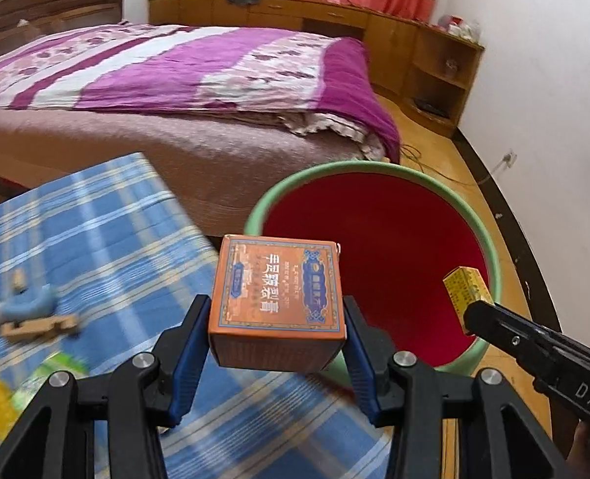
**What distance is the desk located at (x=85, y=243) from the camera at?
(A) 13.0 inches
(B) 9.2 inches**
(B) 9.2 inches

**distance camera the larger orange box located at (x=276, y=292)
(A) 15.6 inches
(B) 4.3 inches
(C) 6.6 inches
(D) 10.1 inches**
(B) 4.3 inches

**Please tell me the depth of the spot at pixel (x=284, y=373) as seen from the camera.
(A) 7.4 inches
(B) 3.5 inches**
(A) 7.4 inches

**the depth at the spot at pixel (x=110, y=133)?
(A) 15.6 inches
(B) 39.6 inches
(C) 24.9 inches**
(C) 24.9 inches

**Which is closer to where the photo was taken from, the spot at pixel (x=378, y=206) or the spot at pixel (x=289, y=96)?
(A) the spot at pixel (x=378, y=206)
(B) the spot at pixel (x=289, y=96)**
(A) the spot at pixel (x=378, y=206)

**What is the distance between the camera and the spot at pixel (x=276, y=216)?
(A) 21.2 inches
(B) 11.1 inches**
(B) 11.1 inches

